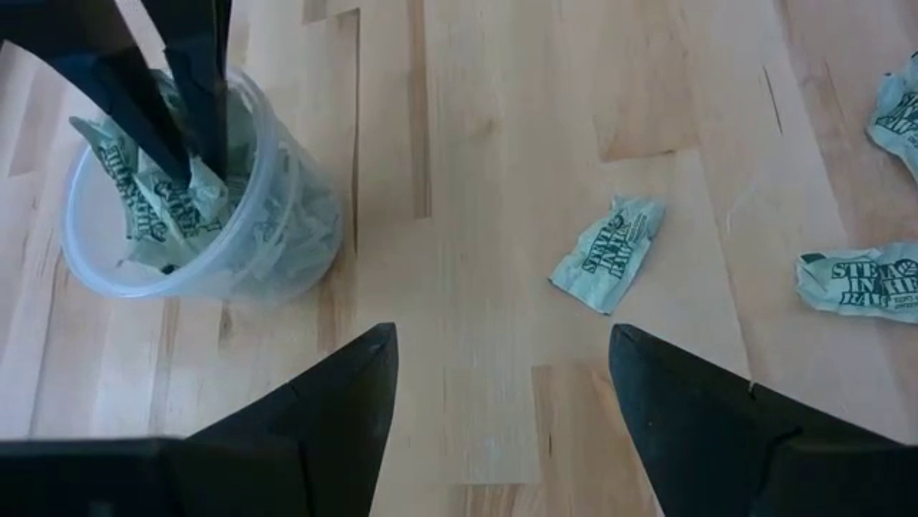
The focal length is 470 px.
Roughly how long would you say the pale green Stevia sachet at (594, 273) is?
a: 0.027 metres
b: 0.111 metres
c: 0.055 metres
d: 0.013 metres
c: 0.055 metres
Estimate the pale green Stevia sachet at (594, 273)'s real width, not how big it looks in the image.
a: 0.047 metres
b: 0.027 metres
b: 0.027 metres
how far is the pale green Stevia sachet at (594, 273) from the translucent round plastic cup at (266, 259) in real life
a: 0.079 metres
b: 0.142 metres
b: 0.142 metres
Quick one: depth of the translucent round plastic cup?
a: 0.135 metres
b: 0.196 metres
b: 0.196 metres
